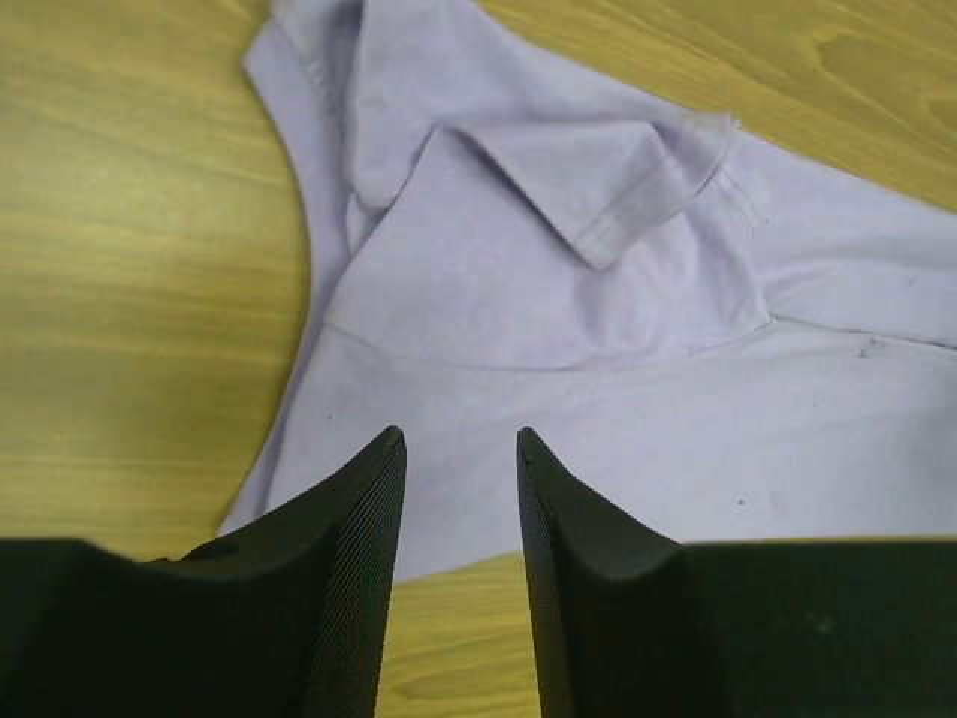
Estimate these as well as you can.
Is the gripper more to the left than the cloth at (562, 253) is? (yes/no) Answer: Yes.
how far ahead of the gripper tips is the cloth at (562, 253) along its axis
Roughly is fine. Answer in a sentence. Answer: The along-axis distance from the fingertips to the cloth at (562, 253) works out to 0.13 m.
